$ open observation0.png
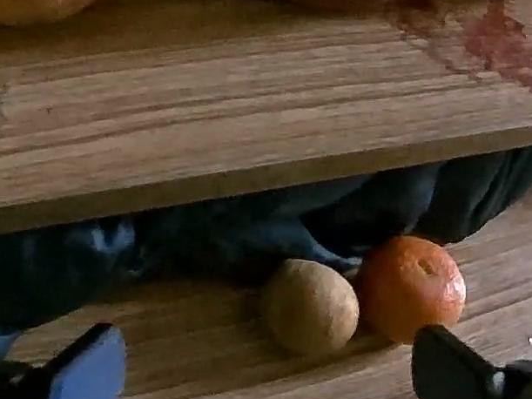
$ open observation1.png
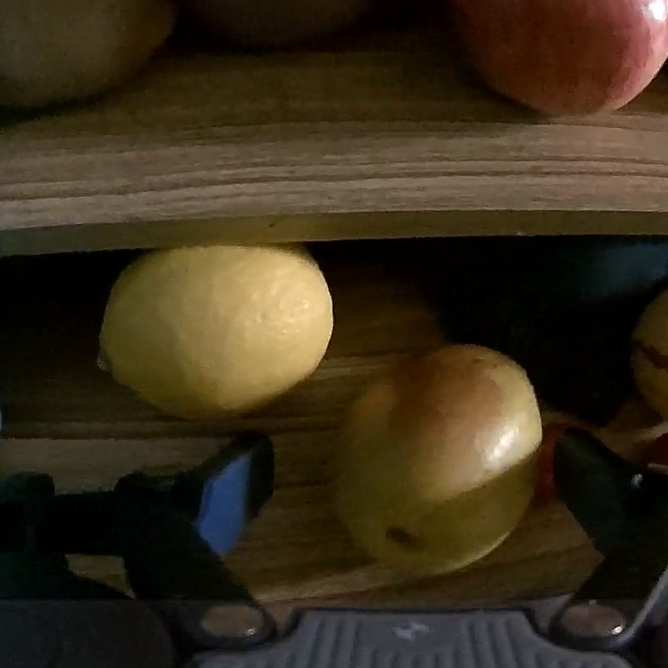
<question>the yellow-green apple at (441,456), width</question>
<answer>roughly 5.5 centimetres</answer>
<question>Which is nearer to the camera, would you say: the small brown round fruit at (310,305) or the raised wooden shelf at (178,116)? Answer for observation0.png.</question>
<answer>the raised wooden shelf</answer>
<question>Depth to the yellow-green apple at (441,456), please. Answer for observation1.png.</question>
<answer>roughly 13.0 centimetres</answer>
